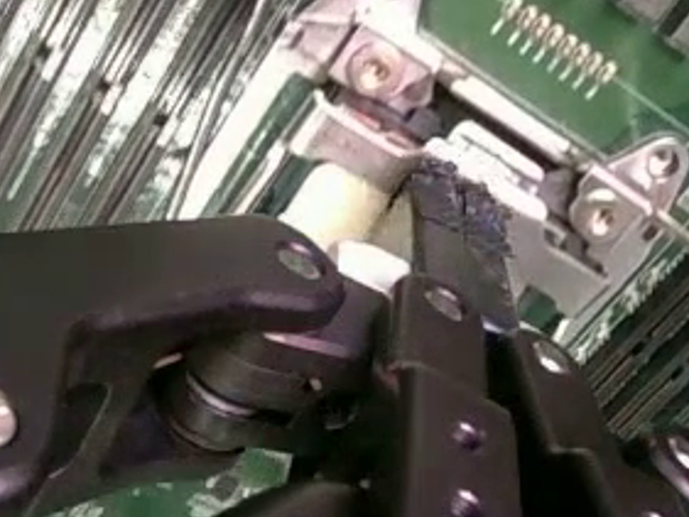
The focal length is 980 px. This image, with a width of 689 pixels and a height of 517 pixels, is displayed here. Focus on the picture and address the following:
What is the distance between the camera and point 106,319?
0.088 metres

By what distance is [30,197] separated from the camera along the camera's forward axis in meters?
0.166

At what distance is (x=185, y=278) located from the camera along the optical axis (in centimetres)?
9.9

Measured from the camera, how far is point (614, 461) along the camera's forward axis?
0.102 meters

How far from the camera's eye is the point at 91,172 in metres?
0.165

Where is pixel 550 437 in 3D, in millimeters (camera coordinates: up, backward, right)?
(-20, -106, 23)

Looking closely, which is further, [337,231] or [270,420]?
[337,231]

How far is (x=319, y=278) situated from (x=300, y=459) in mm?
22

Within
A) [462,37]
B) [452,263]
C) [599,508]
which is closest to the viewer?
[599,508]

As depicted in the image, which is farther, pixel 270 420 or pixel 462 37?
pixel 462 37

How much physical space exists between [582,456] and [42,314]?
0.184 feet

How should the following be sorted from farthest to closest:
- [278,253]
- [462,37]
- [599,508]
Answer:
[462,37] → [278,253] → [599,508]

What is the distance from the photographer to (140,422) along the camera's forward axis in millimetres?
107

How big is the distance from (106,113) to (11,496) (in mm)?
102

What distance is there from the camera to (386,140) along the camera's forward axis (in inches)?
6.07

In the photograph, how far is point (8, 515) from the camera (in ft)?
0.223

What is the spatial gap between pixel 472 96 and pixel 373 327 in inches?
1.97

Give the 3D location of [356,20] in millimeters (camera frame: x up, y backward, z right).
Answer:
(37, -152, 2)

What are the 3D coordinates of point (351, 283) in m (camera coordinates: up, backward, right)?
(-0.003, -0.128, 0.001)

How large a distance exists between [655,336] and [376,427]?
100 millimetres

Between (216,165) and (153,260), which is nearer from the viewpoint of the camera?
(153,260)

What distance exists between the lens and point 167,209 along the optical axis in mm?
167

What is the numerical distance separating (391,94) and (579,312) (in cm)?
5.6
